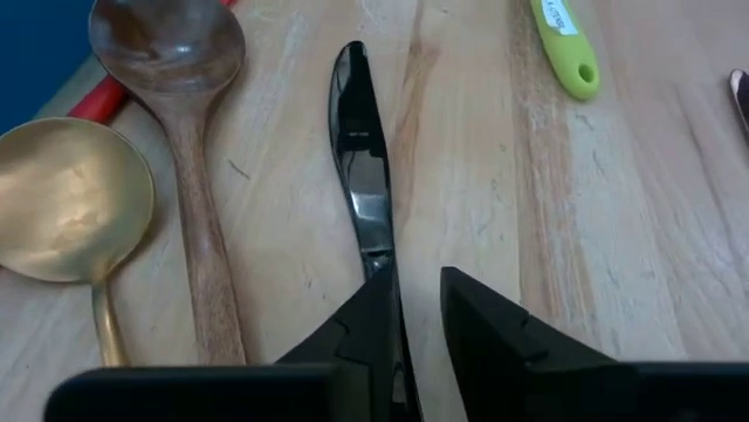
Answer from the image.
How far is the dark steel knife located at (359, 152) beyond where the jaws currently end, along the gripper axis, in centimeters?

That'd be 3.0 cm.

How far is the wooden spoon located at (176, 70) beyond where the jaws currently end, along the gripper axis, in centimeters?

That'd be 4.1 cm.

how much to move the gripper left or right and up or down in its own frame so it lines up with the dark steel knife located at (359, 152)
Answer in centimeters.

Move the gripper 1.6 cm to the left and 3.1 cm up.

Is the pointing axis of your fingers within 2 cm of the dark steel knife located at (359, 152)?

No

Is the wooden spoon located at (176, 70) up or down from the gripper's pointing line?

In the gripper's own frame, pointing straight at the wooden spoon located at (176, 70) requires the gripper to move up.

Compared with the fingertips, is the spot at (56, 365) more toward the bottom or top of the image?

The spot at (56, 365) is nearer the bottom of the image than the fingertips.

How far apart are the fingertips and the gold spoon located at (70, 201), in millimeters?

98 mm, roughly.

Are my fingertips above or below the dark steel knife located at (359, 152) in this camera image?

The fingertips appear below the dark steel knife located at (359, 152) in the camera image.

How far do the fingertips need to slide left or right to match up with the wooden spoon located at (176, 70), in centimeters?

7.9 cm to the left, more or less.

